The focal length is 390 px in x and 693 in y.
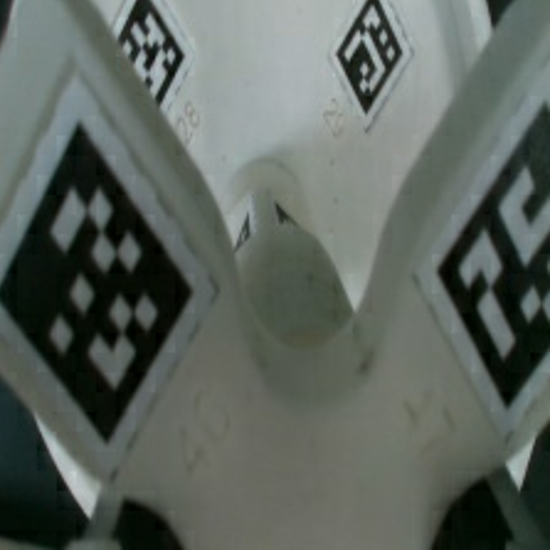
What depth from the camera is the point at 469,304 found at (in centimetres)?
6.0

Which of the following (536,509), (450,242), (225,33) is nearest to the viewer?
(450,242)

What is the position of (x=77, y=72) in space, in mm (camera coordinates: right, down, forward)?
(-25, -14, 49)

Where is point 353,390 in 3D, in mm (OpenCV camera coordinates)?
(13, 11, 64)

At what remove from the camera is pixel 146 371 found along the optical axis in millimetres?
60

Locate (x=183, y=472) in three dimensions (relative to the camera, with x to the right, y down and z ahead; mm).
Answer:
(-15, 18, 65)

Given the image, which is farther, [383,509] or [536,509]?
[536,509]

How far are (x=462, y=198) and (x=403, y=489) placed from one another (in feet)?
0.102

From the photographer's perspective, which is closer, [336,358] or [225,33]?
[336,358]

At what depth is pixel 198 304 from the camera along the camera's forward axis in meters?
0.058

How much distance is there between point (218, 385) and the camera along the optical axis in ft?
0.203

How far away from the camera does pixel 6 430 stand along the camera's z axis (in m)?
0.177

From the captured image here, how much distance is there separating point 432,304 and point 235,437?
34mm

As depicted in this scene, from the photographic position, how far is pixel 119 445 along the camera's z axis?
0.062 metres

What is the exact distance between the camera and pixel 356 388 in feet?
0.210

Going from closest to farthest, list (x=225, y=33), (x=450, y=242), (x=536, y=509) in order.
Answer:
(x=450, y=242) → (x=225, y=33) → (x=536, y=509)

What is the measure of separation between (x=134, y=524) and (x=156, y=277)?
0.085 ft

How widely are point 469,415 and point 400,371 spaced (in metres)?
0.013

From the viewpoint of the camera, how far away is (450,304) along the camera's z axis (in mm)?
60

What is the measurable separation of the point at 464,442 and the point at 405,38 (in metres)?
0.120

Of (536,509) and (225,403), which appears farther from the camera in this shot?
(536,509)

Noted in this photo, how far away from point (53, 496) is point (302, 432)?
172 mm

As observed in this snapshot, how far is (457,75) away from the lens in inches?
6.31
